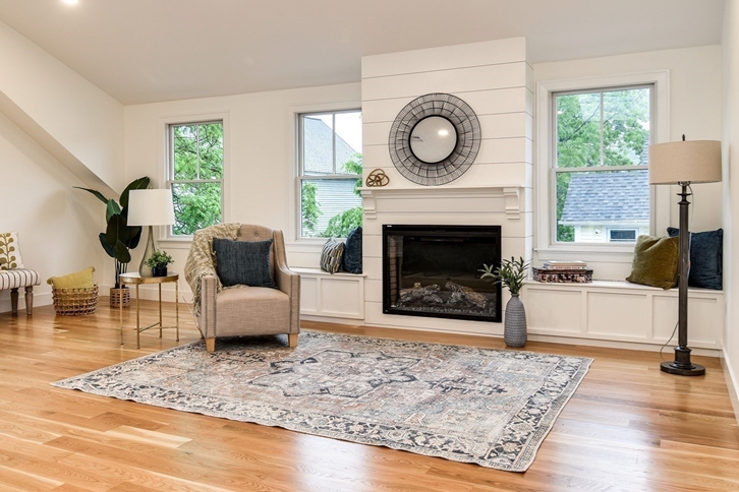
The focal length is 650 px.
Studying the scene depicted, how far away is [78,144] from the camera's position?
6930 millimetres

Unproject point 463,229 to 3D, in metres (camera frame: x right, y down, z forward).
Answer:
(0.79, -0.14, 5.58)

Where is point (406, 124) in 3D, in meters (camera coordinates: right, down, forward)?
(0.32, -1.06, 5.69)

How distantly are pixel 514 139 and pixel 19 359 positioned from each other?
4127 mm

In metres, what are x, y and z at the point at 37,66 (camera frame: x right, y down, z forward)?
(-3.39, -1.83, 6.42)

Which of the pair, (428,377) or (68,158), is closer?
(428,377)

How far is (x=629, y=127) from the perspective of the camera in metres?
5.51

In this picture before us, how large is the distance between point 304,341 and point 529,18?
3050mm

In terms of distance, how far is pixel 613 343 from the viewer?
510 centimetres

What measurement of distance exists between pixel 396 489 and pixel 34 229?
5.81 metres

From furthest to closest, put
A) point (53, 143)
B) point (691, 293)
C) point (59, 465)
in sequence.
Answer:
point (53, 143) > point (691, 293) > point (59, 465)

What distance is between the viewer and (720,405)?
3.65 meters

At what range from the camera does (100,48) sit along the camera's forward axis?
252 inches

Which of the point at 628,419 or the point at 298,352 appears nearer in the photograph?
the point at 628,419

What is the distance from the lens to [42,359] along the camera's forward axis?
451cm

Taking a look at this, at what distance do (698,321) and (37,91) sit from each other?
631cm

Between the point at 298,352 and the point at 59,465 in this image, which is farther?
the point at 298,352

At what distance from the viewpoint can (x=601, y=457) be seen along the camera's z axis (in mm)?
2826

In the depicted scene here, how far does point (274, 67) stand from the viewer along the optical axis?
249 inches

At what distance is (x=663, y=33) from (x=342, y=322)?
11.6ft

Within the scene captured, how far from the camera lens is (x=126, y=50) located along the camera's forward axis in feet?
20.9

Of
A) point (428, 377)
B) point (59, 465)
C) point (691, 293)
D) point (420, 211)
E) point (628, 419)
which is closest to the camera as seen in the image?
point (59, 465)

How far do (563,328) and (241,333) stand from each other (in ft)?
8.24
